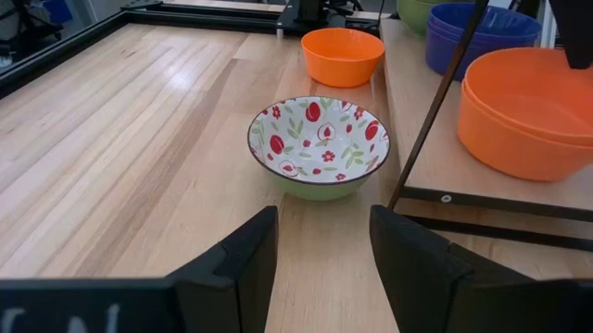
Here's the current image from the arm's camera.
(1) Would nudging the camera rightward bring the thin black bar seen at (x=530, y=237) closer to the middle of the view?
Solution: Yes
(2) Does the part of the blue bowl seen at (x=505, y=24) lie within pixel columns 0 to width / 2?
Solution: No
